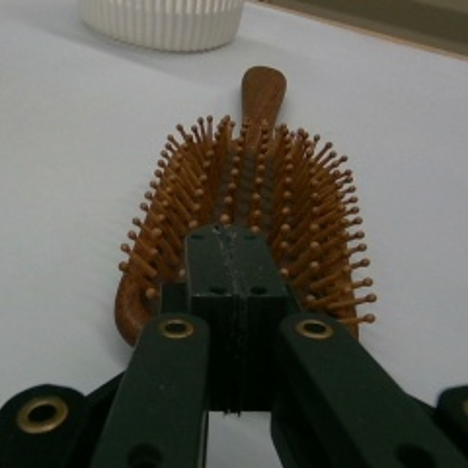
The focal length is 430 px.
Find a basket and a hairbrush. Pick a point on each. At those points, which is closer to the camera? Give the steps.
Basket: pixel (162, 22), depth ~ 32.1 cm
Hairbrush: pixel (260, 192), depth ~ 18.7 cm
Compare the depths: 18.7 < 32.1
Answer: hairbrush
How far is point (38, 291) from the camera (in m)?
0.16
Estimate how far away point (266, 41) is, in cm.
38.1
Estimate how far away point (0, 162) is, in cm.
21.7
